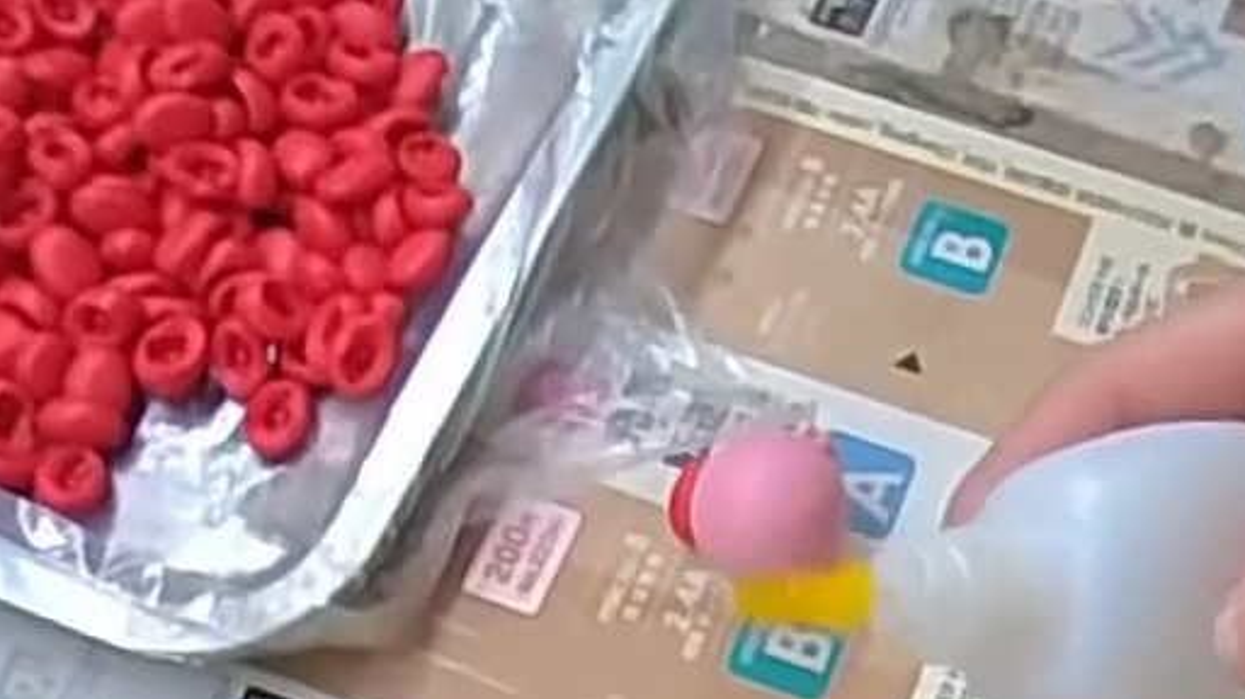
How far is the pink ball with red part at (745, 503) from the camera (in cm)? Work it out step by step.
Edge pixels: (667, 505), (846, 505)
Real span ≈ 3.4 cm
Apparent span = 846 − 667 = 179 px
Focal length ≈ 1870 px
Depth = focal length × real span ÷ apparent span = 1870 × 3.4 ÷ 179 = 35.5 cm
